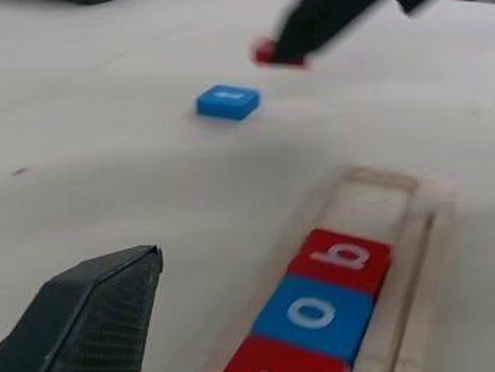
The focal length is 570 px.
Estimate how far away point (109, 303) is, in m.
0.079
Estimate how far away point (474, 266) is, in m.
0.243
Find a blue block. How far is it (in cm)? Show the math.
Position in the image: (230, 102)
Edge pixels: (195, 102), (260, 102)
Span in the image = 260 - 195 = 65 px
True span ≈ 4.1 cm
Distance = focal length * true span / span in the image = 570 * 4.1 / 65 = 36.0 cm
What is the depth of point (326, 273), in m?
0.209
